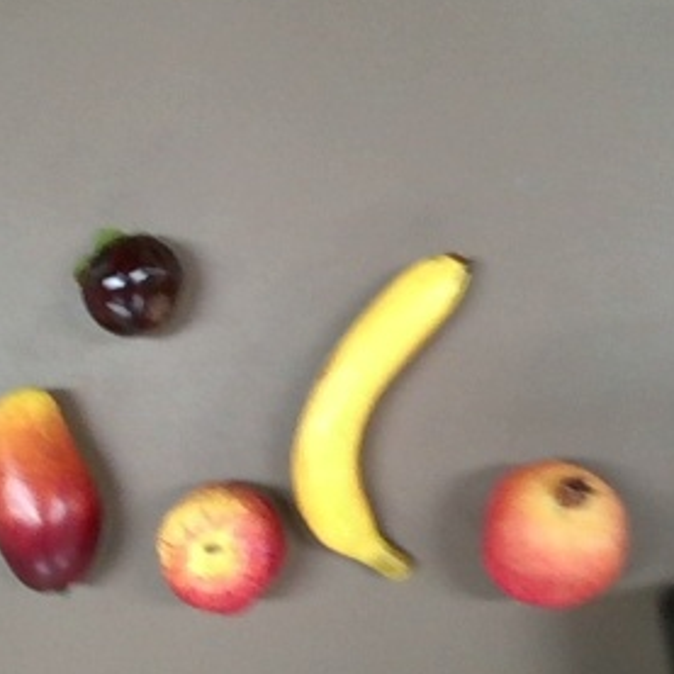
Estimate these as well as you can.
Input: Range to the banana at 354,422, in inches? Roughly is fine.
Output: About 21 inches from the camera.
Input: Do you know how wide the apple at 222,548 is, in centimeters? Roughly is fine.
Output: roughly 7 centimeters
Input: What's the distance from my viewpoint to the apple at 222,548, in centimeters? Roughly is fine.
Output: 52 centimeters or so.
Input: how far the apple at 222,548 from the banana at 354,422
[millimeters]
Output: About 102 millimeters apart.
